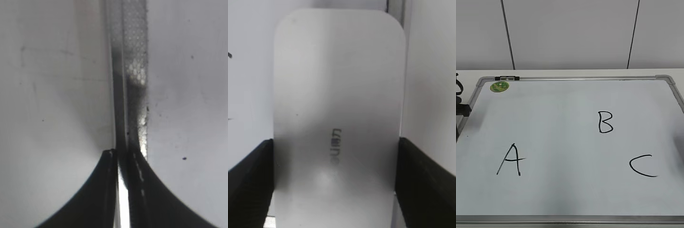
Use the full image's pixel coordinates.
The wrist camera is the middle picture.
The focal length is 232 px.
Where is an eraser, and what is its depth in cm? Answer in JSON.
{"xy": [338, 94], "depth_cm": 10.6}
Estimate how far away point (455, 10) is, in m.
0.177
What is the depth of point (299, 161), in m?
0.110
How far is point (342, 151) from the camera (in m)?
0.108
